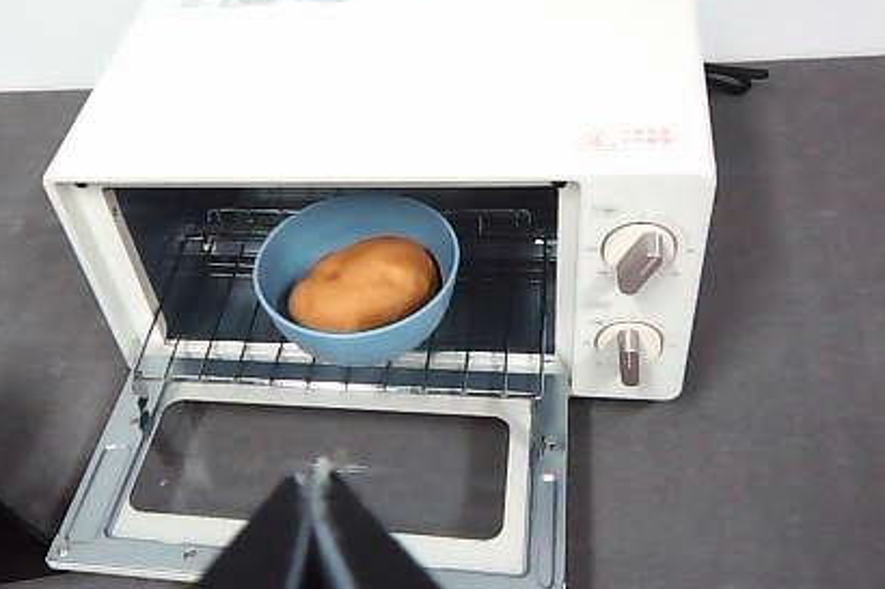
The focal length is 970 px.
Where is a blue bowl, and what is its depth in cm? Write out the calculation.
Position in the image: (329, 225)
Edge pixels: (253, 280), (454, 280)
Size in pixels = 454 − 253 = 201 px
True size ≈ 11.8 cm
Distance from the camera = focal length × true size / size in pixels = 970 × 11.8 / 201 = 56.9 cm
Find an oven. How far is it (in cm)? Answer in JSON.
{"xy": [545, 117], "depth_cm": 51.6}
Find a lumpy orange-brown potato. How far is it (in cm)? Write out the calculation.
Position in the image: (372, 281)
Edge pixels: (287, 310), (433, 262)
Size in pixels = √((433 − 287)² + (310 − 262)²) = 154 px
True size ≈ 8.9 cm
Distance from the camera = focal length × true size / size in pixels = 970 × 8.9 / 154 = 56.1 cm
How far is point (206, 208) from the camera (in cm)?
69.5
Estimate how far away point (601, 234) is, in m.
0.507
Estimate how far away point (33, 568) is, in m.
0.589
